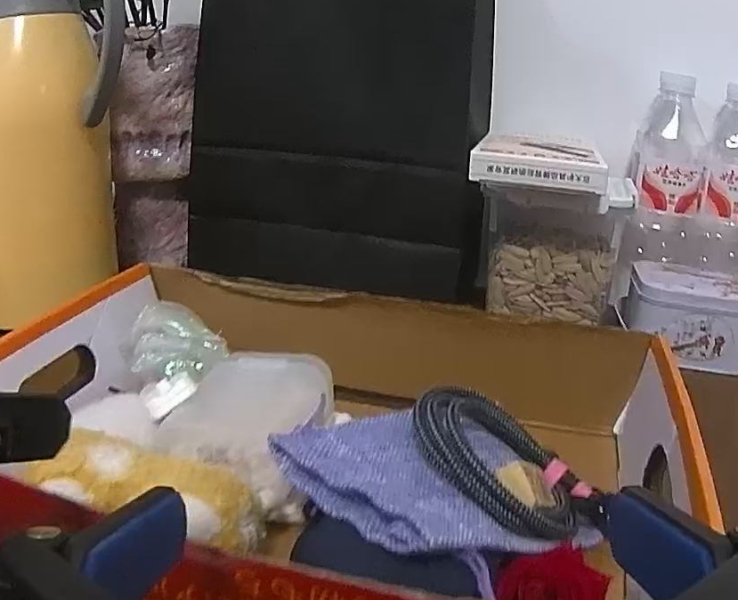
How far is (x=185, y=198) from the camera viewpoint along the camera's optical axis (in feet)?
2.052

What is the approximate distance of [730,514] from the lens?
1.008 feet

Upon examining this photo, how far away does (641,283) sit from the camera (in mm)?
482

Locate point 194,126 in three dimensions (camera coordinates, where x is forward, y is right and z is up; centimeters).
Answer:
(57.9, -16.0, 15.8)

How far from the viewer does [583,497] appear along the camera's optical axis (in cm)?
28.5

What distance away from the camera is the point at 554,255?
0.504 meters

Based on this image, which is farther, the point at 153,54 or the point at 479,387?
the point at 153,54

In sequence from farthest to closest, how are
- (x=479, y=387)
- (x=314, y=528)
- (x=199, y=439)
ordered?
(x=479, y=387), (x=199, y=439), (x=314, y=528)

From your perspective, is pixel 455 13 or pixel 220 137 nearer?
pixel 455 13

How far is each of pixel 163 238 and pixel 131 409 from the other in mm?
357

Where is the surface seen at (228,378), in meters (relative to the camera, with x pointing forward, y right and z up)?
(0.326, -0.071, -0.039)

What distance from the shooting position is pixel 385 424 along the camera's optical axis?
0.286m

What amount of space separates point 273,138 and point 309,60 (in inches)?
2.94

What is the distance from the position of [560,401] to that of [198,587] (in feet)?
0.830

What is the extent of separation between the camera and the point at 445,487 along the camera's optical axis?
0.250m

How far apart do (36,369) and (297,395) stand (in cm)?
14.5

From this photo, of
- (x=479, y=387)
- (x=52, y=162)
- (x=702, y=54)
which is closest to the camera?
(x=479, y=387)

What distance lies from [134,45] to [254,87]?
4.91 inches

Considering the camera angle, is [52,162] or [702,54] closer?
[52,162]

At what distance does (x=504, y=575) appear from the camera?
0.699ft

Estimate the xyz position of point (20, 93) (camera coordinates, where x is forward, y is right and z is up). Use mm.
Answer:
(438, -265, 158)

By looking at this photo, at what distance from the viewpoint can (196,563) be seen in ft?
0.616

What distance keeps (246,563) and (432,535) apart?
58 millimetres
